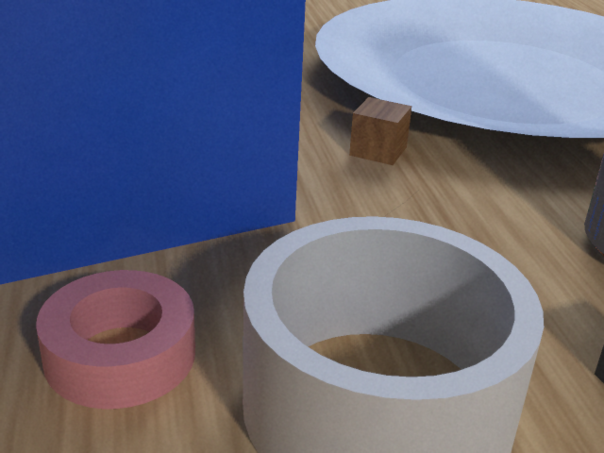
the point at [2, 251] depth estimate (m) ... 0.316
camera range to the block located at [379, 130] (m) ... 0.422
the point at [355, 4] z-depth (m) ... 0.682
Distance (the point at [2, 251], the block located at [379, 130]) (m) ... 0.202
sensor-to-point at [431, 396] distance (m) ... 0.211
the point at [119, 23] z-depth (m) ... 0.291
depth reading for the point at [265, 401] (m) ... 0.238
